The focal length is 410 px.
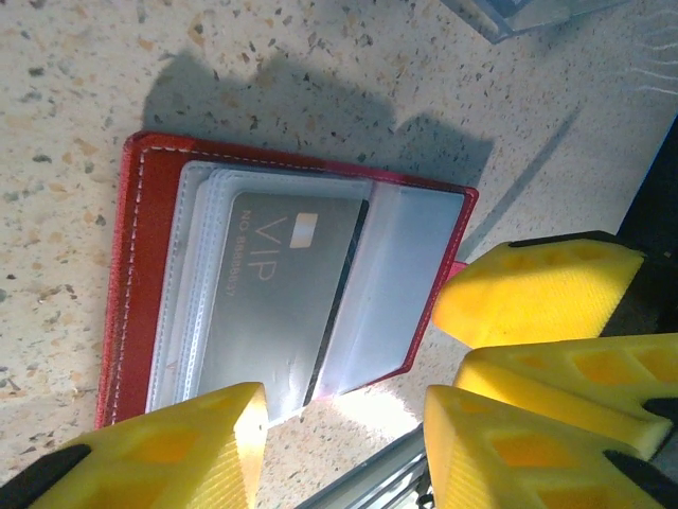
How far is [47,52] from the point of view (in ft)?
0.243

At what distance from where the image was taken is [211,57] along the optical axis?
94 mm

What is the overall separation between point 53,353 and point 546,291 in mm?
136

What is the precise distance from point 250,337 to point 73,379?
0.046 m

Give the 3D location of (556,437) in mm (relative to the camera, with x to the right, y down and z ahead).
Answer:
(35, 30, 66)

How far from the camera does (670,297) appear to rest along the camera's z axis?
128 mm

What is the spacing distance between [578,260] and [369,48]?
0.092 m

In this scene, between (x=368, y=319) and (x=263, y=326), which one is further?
(x=368, y=319)

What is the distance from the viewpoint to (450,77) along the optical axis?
15.9cm

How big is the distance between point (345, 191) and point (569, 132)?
0.219 metres

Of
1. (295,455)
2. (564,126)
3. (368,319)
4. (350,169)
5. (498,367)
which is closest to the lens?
(498,367)

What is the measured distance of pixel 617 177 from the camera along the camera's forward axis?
421 mm

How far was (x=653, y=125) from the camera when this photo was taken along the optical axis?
1.435ft

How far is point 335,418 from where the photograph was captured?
0.211 metres

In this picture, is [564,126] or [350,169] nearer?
[350,169]

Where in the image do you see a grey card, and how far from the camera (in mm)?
[286, 286], 126 mm

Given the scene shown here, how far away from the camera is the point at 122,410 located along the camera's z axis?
109 mm

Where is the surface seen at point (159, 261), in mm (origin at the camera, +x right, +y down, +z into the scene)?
(-43, 2, 98)
